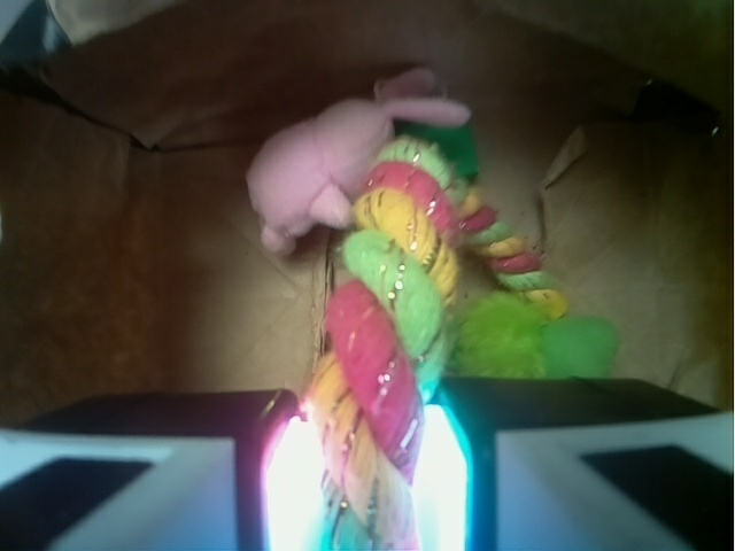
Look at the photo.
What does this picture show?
A gripper holds a multicolored twisted rope with shiny threads above a brown surface where a pink plush toy and some green fuzzy material are lying.
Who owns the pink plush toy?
The photo can't show who owns the pink plush toy.
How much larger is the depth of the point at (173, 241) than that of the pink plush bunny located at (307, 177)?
Approx. 5.4 centimetres.
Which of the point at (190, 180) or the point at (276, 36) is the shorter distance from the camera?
The point at (276, 36).
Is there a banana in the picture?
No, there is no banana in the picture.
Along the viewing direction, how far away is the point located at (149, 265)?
Approx. 20.2 centimetres.
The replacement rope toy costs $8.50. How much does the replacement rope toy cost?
The replacement rope toy costs $8.50.
